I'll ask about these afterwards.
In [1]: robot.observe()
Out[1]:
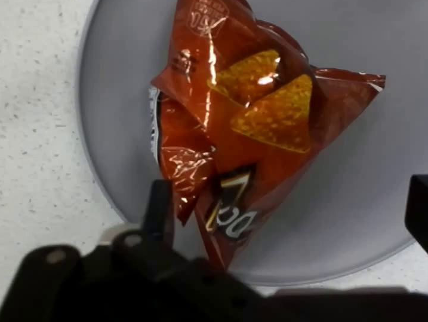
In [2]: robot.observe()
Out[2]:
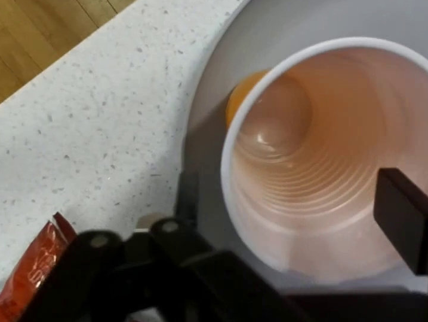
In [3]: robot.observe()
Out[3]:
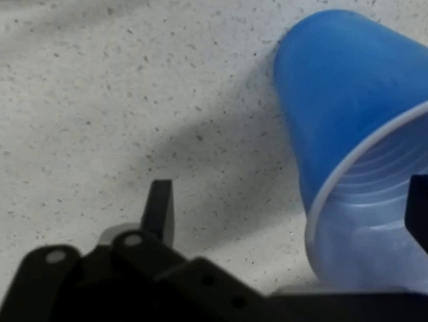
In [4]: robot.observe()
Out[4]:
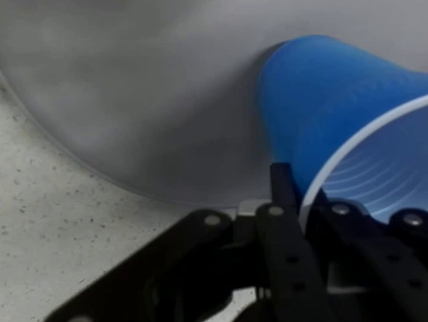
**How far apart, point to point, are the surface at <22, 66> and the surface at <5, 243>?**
Roughly 11.8 centimeters.

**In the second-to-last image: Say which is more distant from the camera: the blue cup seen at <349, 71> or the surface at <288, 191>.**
I think the surface at <288, 191>.

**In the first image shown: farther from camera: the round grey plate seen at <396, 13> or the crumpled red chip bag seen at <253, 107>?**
The round grey plate is further away.

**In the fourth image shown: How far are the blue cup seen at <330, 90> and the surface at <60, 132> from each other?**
Roughly 14.8 centimeters in a straight line.

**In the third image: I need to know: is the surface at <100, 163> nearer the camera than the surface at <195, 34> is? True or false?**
False

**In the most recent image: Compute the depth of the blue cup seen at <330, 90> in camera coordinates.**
It's roughly 15.9 centimeters from the lens.

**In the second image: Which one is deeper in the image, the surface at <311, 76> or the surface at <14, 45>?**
I'd go with the surface at <14, 45>.

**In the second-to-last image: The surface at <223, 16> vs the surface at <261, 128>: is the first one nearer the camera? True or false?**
True

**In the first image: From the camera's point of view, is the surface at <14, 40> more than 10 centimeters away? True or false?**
True

